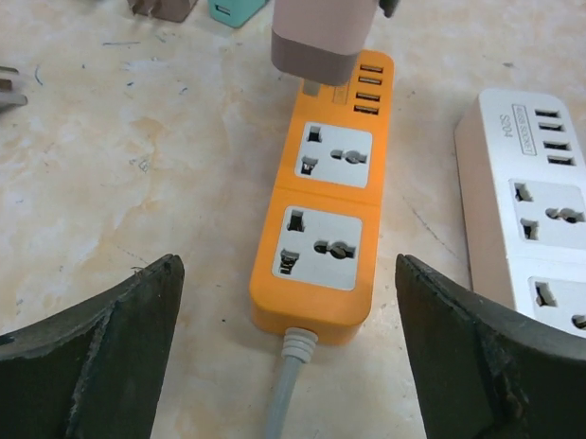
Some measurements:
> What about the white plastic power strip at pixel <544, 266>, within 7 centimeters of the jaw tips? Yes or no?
No.
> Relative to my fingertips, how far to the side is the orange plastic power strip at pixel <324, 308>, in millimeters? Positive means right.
14
